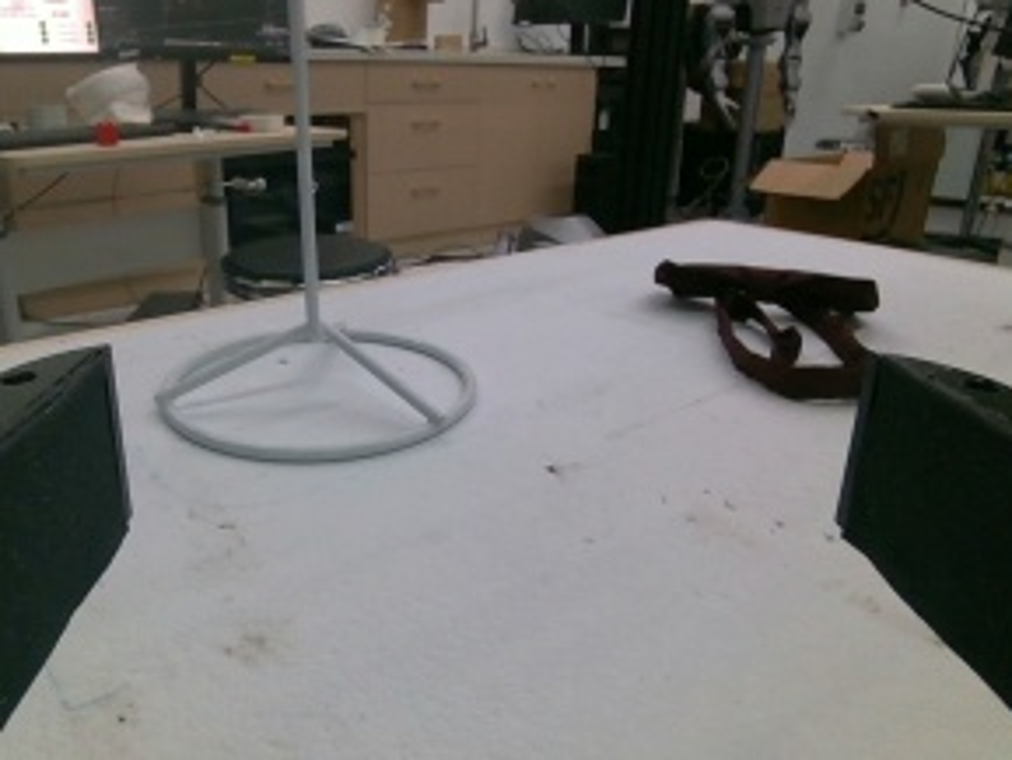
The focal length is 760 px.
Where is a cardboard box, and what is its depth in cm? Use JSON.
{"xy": [842, 194], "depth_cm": 210.0}
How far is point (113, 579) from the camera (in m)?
0.215
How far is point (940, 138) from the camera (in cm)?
227.0
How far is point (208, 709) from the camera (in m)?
0.172
